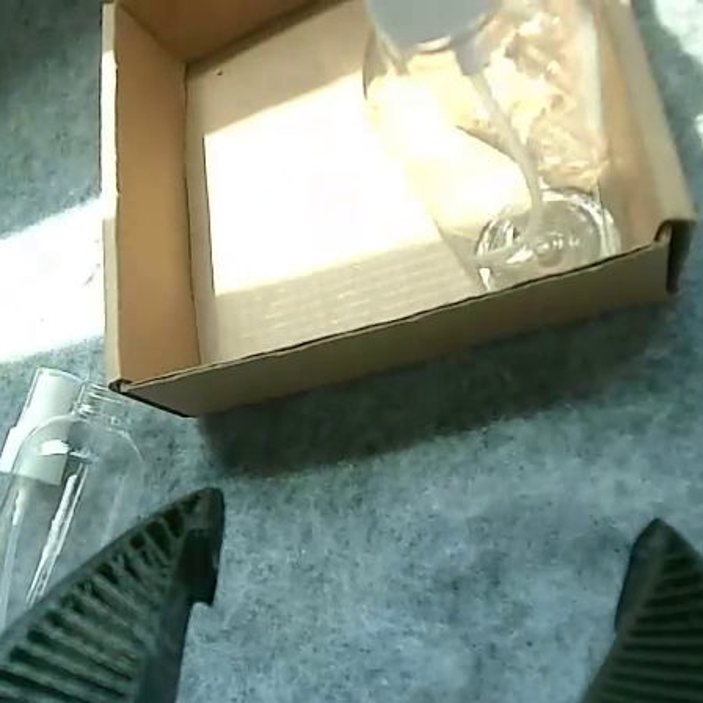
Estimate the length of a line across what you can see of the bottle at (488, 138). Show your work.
Real size ≈ 6.4 cm
Edge pixels: (386, 150), (601, 126)
Size in the image = √((601 - 386)² + (150 - 126)²) = 216 px
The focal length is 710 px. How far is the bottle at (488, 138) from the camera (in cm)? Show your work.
Distance from the camera = focal length · real size / size in the image = 710 · 6.4 / 216 = 21.0 cm
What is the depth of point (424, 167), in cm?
22.1
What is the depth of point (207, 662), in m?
0.216
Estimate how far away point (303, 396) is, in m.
0.223
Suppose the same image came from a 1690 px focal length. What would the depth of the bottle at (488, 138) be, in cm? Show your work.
Distance from the camera = focal length · real size / size in the image = 1690 · 6.4 / 216 = 50.1 cm
